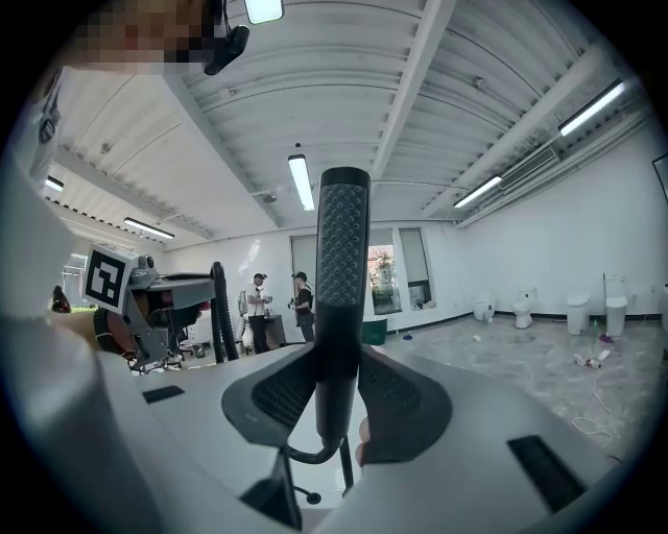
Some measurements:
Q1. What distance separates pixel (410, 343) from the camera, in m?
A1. 2.67

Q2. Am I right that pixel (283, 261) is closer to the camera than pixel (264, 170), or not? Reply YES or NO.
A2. NO

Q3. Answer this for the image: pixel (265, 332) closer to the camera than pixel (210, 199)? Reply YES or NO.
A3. NO

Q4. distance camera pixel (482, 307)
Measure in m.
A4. 2.80

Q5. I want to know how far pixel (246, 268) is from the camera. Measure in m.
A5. 3.40

